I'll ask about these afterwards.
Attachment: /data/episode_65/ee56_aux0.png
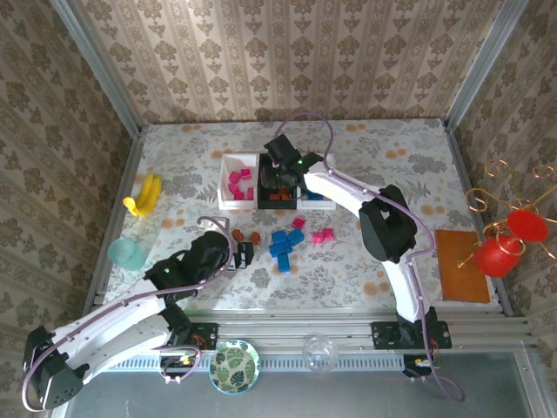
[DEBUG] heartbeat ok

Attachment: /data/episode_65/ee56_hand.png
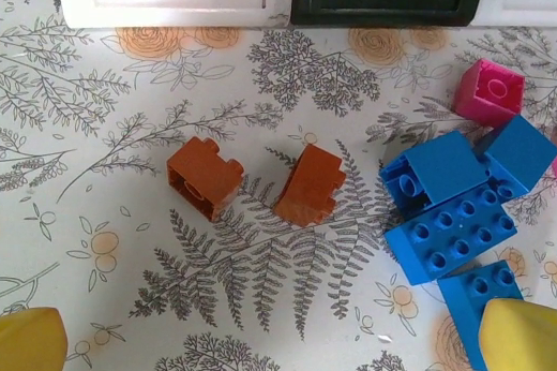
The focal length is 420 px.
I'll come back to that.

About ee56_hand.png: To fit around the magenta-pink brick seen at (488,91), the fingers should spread 40 millimeters.
